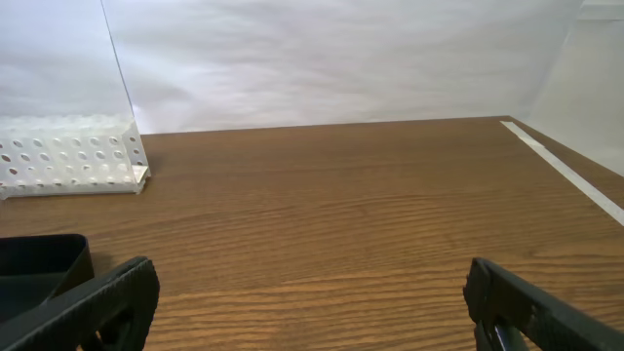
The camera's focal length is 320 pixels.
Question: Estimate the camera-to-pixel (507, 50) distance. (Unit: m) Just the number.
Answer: 0.63

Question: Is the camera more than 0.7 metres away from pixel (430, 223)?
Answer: no

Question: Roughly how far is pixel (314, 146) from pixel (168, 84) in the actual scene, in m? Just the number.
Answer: 0.28

